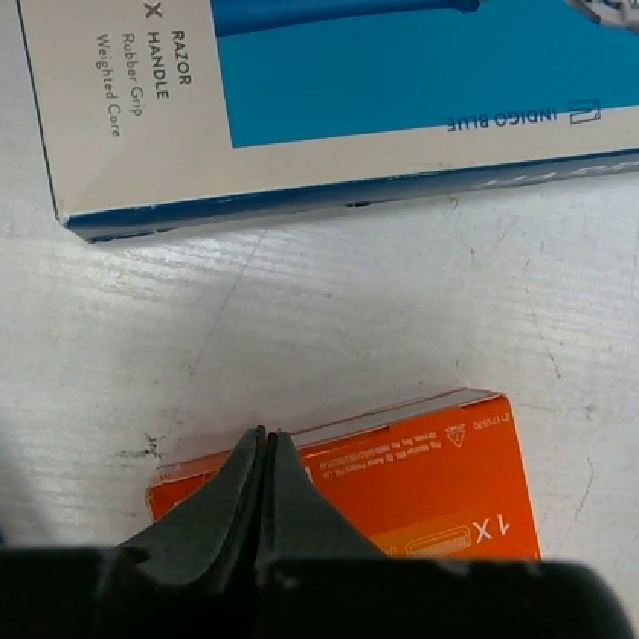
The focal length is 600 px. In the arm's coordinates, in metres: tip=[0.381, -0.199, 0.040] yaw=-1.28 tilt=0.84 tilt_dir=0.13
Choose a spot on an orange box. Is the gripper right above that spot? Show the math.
Orange box: pixel (423, 473)
Going straight down, the gripper lands at: (260, 425)
Gap right in the picture: about 0.038 m
Gap up in the picture: about -0.007 m
Picture right, in the arm's axes = (cos(yaw), sin(yaw)) = (cos(-1.28), sin(-1.28)) = (0.287, -0.958)
Picture up, in the arm's axes = (-sin(yaw), cos(yaw)) = (0.958, 0.287)
Move = gap right * picture right + gap up * picture up = 0.038 * (0.287, -0.958) + (-0.007) * (0.958, 0.287) = (0.004, -0.038) m
Target = tip + move = (0.381, -0.199) + (0.004, -0.038) = (0.385, -0.237) m
Length of the move = sqrt(0.004^2 + (-0.038)^2) = 0.038 m
Lined up (within 0.02 m)? 0.038 >= 0.02, so no
